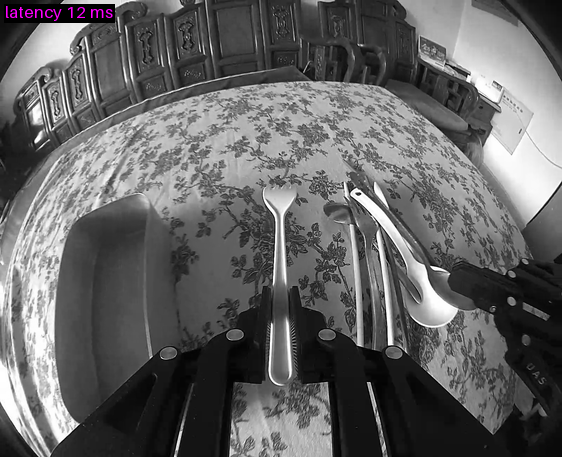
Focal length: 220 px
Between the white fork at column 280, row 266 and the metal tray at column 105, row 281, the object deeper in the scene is the metal tray.
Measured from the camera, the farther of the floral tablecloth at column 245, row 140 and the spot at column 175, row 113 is the spot at column 175, row 113.
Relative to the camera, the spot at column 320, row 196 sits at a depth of 9in.
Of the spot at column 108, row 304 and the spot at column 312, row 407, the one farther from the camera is the spot at column 108, row 304.
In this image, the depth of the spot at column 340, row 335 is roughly 3in.
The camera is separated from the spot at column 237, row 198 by 9in.
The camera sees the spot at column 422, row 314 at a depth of 6in.
